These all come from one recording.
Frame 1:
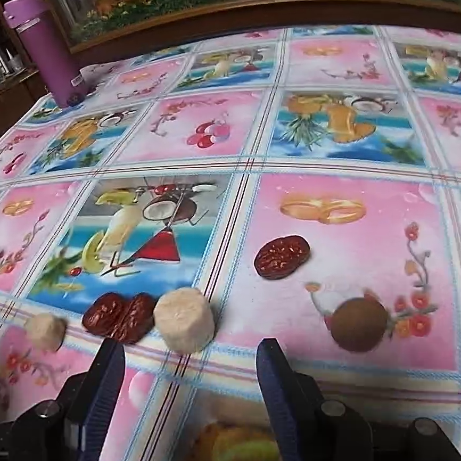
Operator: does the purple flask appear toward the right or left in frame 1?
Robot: left
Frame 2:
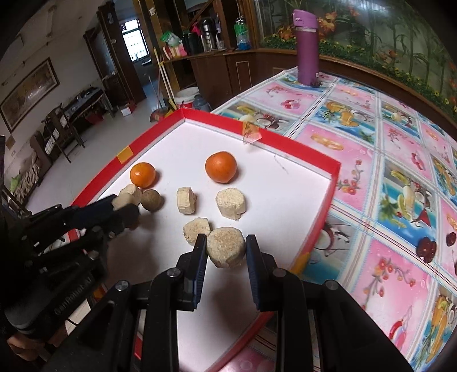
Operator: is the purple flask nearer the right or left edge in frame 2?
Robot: right
